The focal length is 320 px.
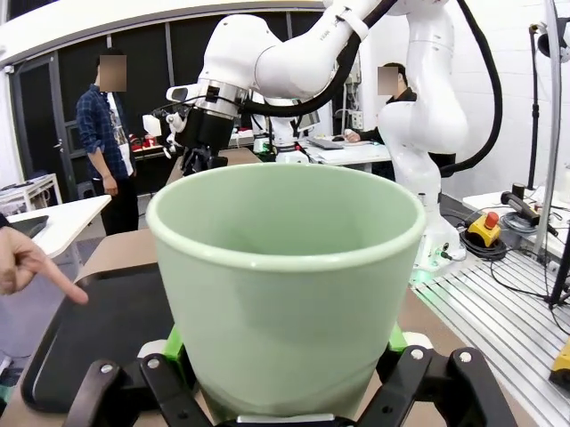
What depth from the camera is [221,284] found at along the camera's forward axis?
0.214ft

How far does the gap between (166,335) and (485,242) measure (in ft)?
2.698

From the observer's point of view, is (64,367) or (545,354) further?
(545,354)

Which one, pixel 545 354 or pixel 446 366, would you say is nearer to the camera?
pixel 446 366

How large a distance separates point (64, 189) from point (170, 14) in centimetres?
315.8

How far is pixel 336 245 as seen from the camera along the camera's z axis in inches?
5.20

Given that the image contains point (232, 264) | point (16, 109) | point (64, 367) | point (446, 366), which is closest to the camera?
point (232, 264)

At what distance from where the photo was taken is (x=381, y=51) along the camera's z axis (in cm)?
371.9

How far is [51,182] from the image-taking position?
11.439 ft

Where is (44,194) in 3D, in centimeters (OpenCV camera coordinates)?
(-307.9, -32.5, 331.9)

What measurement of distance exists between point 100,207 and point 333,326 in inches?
49.57

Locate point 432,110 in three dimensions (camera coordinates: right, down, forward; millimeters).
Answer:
(302, -222, 585)

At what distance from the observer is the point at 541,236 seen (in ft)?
2.216

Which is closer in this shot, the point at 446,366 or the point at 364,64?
the point at 446,366

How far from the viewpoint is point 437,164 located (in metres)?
2.426

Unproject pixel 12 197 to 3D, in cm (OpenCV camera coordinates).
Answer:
(-316.0, -25.4, 279.3)

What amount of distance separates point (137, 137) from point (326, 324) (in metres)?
4.547

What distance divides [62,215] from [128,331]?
891 millimetres

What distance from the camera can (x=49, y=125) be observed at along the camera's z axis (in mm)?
3984

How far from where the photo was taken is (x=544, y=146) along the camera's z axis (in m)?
1.693

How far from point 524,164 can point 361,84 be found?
301.2 cm

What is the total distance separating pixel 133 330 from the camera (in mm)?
416

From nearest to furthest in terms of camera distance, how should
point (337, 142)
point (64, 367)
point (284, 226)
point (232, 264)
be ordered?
point (232, 264)
point (284, 226)
point (64, 367)
point (337, 142)
